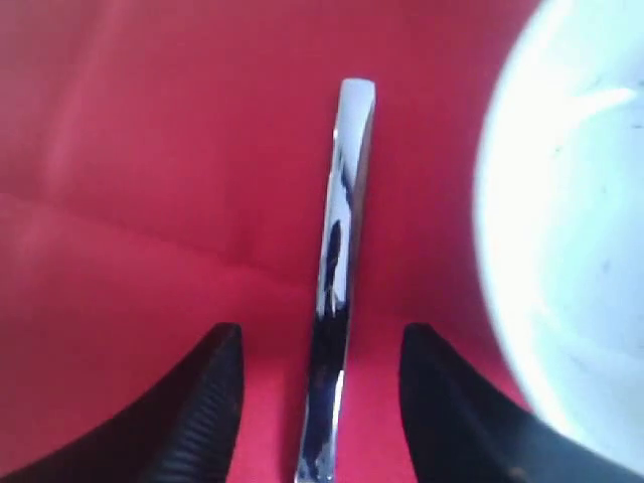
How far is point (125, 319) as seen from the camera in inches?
5.29

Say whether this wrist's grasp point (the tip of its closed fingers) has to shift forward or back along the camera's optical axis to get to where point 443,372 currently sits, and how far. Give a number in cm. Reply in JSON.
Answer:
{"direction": "back", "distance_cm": 2.8}

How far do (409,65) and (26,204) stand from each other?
0.112m

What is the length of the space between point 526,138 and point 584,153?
16 mm

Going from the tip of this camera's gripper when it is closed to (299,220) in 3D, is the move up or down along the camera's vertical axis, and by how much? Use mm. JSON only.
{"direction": "up", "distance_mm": 34}

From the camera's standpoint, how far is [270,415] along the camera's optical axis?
13.3cm

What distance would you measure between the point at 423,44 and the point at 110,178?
3.74 inches

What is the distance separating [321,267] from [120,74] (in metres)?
0.078

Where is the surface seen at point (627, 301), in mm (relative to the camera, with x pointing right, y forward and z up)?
(82, 134, -21)

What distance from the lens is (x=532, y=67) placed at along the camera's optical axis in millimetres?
136

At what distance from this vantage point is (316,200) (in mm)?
137

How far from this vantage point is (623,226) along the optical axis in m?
0.135

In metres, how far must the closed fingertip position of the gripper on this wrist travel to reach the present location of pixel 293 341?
0.017

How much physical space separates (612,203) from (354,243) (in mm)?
70

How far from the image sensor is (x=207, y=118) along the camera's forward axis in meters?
0.139

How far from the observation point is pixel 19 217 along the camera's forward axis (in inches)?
5.33

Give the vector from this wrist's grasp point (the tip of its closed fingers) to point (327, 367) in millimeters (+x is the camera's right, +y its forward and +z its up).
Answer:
(0, 12, -5)

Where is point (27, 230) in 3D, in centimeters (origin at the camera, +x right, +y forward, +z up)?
(-7.9, 13.5, -0.2)

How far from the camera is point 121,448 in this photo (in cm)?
6.8

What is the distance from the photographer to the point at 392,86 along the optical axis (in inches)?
5.53

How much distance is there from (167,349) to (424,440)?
71 mm

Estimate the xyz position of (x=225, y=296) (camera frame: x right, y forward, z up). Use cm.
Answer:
(-2.6, 13.5, -2.0)
